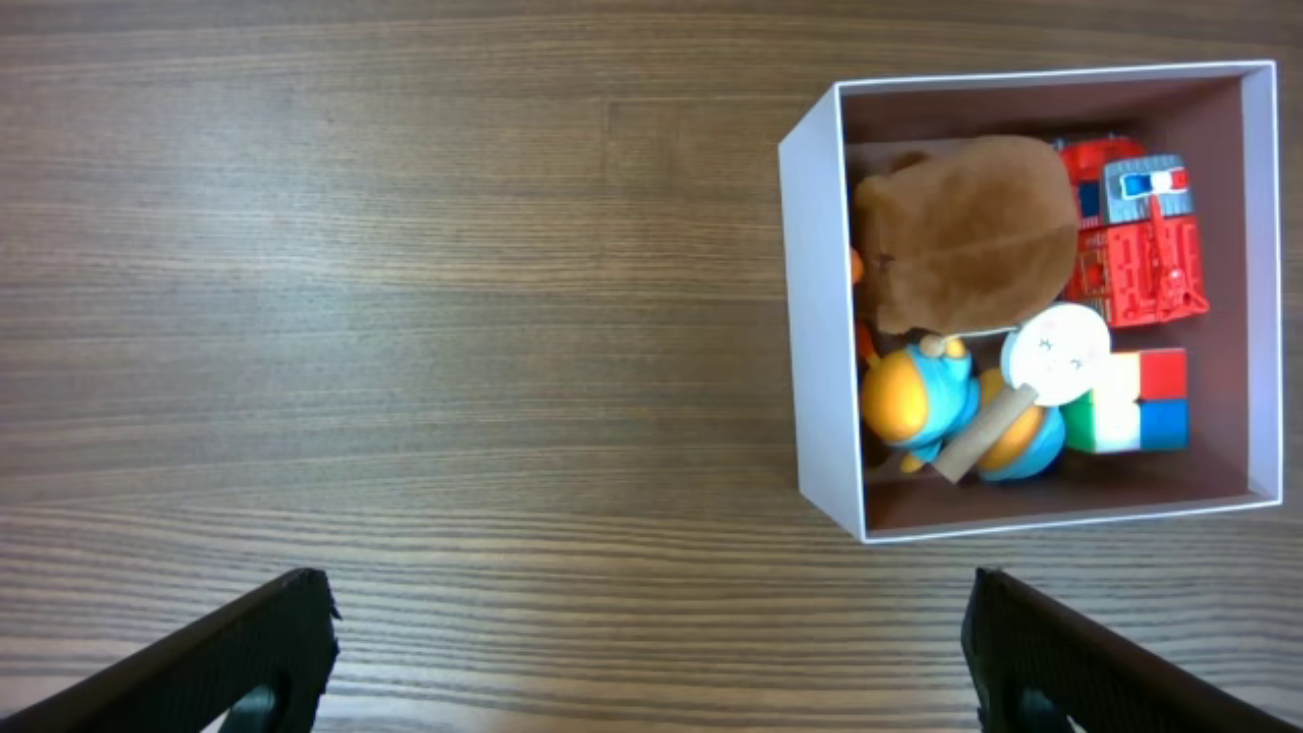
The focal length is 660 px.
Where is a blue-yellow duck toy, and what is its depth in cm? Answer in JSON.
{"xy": [925, 398], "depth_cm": 31.5}
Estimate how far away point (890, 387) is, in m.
0.320
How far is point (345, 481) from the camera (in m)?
0.351
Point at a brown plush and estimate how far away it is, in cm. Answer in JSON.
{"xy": [966, 243], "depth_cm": 28.6}
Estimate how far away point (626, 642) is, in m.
0.364
